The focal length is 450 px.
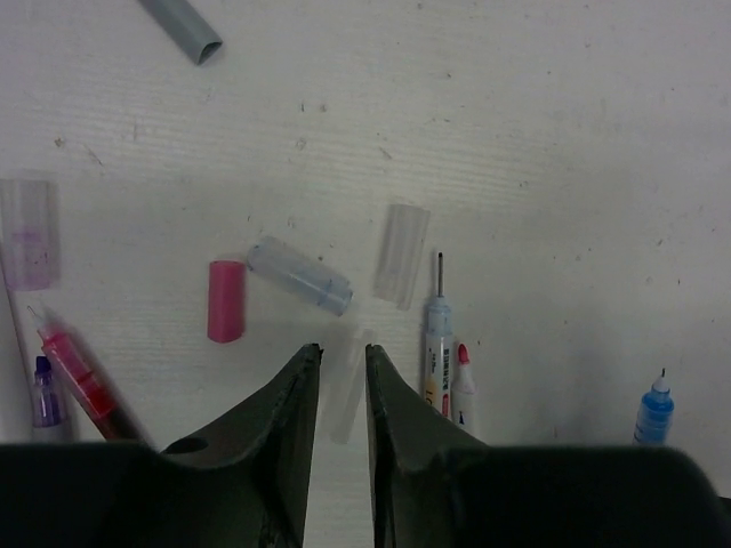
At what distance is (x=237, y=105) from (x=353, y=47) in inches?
1.95

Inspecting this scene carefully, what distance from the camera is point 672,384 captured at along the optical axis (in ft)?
0.748

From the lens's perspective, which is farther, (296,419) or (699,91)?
(699,91)

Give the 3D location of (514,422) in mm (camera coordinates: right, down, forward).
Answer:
(68, 70, 212)

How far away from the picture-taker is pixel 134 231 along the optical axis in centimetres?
16.4

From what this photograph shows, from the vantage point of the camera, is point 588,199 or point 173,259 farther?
point 588,199

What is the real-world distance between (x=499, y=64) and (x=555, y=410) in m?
0.160

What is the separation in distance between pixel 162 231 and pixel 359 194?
0.250 feet

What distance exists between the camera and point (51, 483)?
0.104 feet

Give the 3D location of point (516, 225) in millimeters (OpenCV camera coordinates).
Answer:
(63, -23, 195)

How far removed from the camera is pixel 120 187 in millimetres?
161

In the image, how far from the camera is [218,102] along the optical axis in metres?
0.163

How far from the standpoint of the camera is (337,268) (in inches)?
7.17

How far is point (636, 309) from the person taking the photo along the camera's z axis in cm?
21.5

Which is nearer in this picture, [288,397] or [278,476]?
[278,476]

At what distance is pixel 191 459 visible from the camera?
0.063 m

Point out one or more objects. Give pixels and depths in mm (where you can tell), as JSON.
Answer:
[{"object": "thin clear cap", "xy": [348, 394]}, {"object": "grey cap", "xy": [183, 25], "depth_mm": 151}, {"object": "red-tipped marker", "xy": [462, 383], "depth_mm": 199}, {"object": "light blue cap", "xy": [299, 275], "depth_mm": 179}, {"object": "uncapped white pen", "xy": [435, 343], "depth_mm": 188}, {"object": "pink cap", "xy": [226, 300], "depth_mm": 170}]

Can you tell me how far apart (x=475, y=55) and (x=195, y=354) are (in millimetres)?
164
